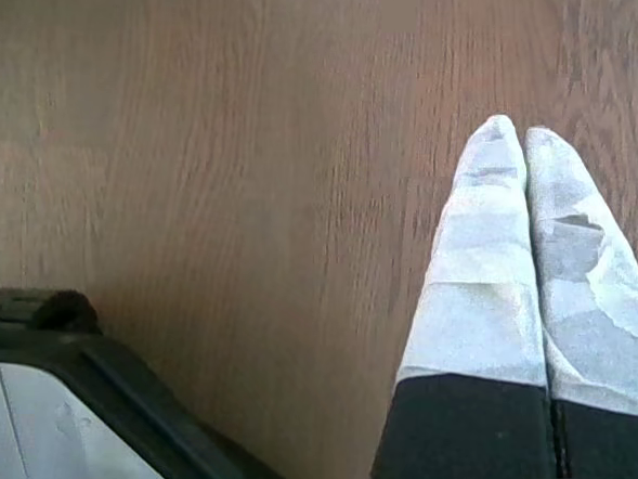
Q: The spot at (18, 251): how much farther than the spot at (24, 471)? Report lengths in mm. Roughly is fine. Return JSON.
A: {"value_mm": 274}
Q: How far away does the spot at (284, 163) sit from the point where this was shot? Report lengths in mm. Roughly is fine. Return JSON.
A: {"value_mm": 643}
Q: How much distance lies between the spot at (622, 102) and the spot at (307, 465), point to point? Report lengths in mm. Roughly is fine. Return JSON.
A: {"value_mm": 434}
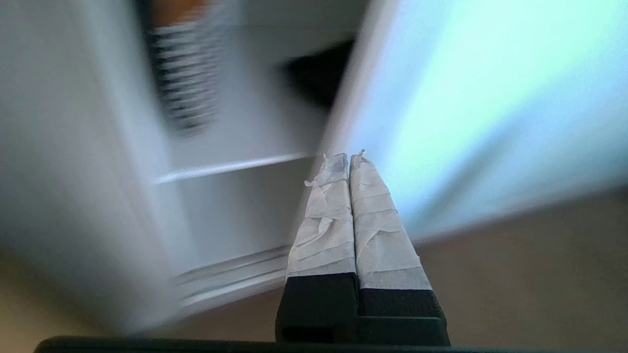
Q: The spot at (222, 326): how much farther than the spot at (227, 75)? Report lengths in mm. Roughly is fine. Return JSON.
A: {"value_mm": 149}
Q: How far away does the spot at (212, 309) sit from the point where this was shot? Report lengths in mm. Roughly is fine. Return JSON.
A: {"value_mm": 901}
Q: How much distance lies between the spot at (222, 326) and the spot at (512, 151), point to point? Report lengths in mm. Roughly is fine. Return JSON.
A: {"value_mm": 933}
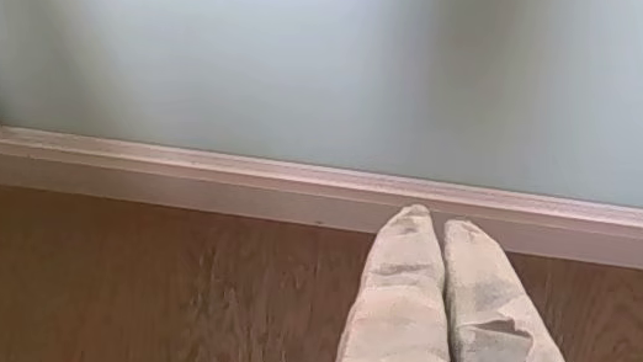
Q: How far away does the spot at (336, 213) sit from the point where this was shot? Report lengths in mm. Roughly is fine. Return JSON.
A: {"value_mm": 876}
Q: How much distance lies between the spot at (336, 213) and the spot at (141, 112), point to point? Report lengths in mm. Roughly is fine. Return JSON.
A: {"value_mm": 231}
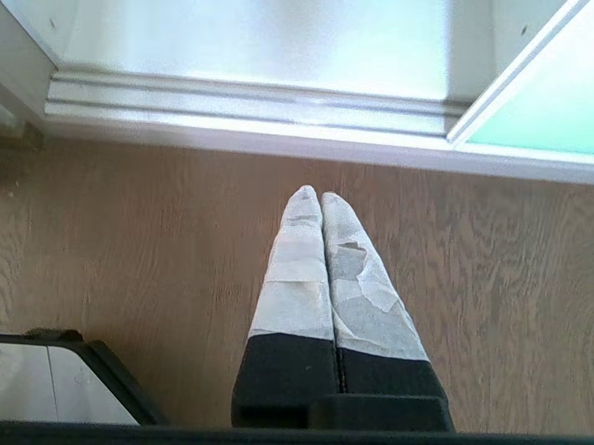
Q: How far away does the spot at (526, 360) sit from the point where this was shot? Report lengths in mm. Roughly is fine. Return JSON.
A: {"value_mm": 694}
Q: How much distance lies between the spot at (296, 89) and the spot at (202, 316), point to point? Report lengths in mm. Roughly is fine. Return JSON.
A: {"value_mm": 424}
